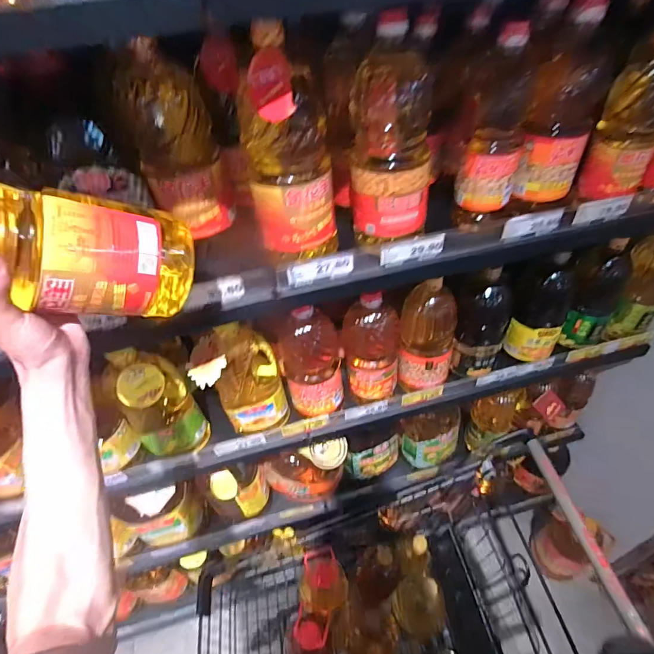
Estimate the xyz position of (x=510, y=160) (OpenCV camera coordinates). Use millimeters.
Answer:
(249, -225, 535)

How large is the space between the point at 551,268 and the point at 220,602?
3.229ft

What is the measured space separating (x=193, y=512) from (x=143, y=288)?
0.818 metres

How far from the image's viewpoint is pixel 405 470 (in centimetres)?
109.4

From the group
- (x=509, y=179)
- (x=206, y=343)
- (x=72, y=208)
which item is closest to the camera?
(x=72, y=208)

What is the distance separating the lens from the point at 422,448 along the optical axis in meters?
1.030

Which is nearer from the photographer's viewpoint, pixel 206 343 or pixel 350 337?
pixel 206 343

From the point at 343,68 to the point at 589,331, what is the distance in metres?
0.696

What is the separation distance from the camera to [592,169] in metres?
0.573

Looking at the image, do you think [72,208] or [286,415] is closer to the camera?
[72,208]

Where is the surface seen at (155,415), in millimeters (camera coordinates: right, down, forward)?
(-294, 153, 697)

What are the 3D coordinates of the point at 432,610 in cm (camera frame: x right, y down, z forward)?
(20.9, 56.0, 78.5)

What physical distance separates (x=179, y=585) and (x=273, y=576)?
0.345 meters

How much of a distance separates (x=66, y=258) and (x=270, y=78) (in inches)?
10.60

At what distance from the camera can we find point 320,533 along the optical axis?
1.076 m

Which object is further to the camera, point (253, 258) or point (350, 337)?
point (350, 337)

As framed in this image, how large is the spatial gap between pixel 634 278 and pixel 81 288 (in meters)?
0.941

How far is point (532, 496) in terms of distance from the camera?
1.288 metres

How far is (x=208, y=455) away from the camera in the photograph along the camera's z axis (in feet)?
2.527

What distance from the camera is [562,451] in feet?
4.000

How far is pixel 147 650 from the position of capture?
1.263 meters

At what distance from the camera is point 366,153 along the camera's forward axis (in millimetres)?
516

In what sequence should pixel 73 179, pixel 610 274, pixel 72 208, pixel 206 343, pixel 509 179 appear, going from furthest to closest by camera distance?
pixel 610 274 → pixel 206 343 → pixel 509 179 → pixel 73 179 → pixel 72 208
